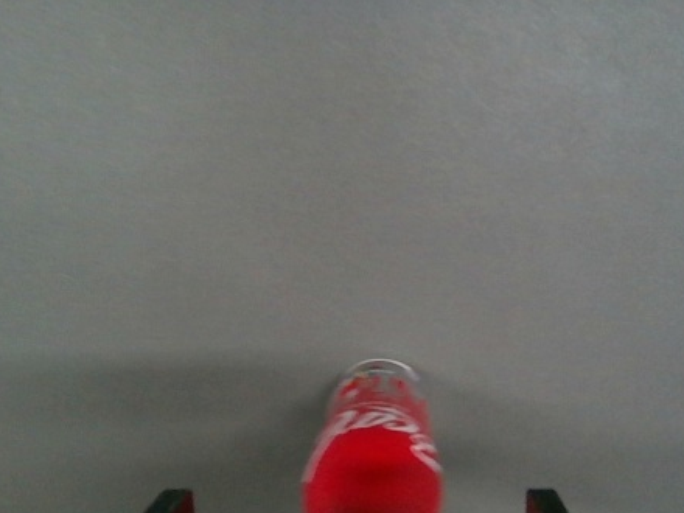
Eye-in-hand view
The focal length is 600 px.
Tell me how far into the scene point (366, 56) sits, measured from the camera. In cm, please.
Maybe 31 cm.

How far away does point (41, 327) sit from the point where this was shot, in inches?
Estimated at 13 in.

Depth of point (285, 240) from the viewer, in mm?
Somewhere near 321 mm.

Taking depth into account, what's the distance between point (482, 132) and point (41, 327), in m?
They're about 0.26 m apart.

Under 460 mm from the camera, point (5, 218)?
yes

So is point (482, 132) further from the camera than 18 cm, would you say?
yes

